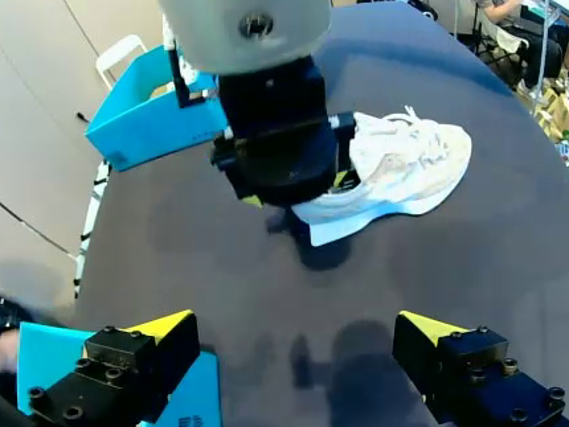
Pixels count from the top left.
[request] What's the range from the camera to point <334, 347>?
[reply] Looks like 11.7 inches.
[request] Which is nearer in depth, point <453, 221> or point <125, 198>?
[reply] Point <453, 221>.
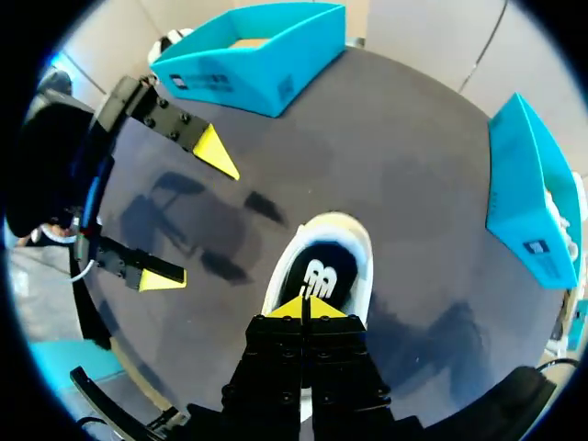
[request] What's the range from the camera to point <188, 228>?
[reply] Looks like 10.5 inches.
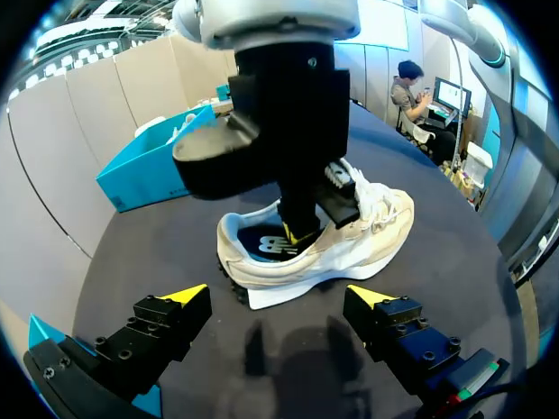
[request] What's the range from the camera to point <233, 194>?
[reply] Looks like 4.2 inches.
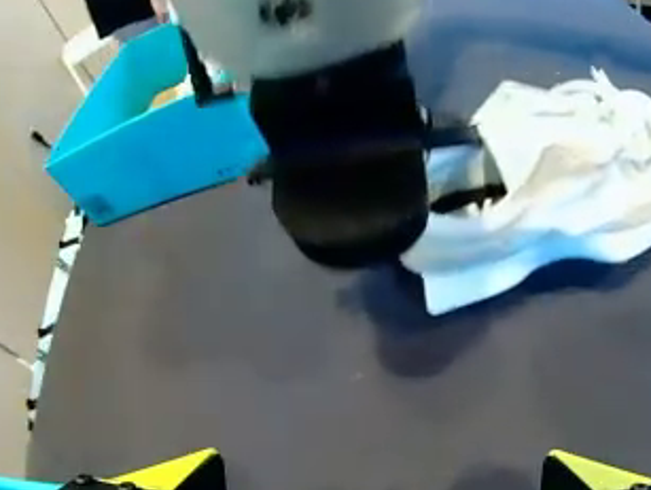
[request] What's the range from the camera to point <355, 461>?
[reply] Looks like 12.5 inches.
